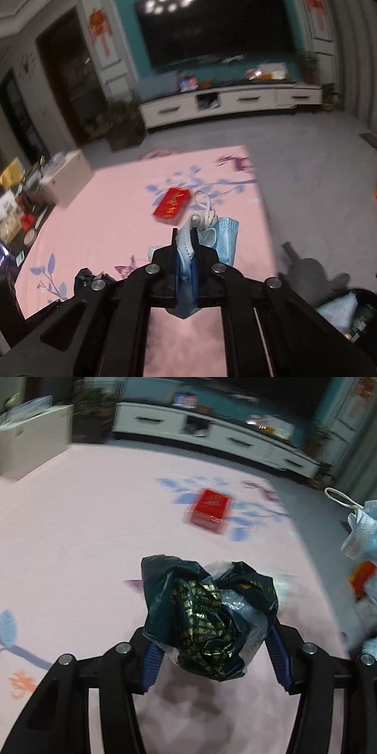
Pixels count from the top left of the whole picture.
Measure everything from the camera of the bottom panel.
- How far should the jaws open to grab the red packet at pixel 211,510?
1: 4.0 inches 2: 2.1 inches
- 2
- Depth to the red packet at pixel 211,510, please.
1: 12.2 inches 2: 6.5 inches 3: 1.8 inches 4: 3.4 inches
- 1
- Which has the larger depth value, the pink cloth at pixel 73,543 or the crumpled dark green plastic bag at pixel 206,614?
1: the pink cloth 2: the crumpled dark green plastic bag
- 1
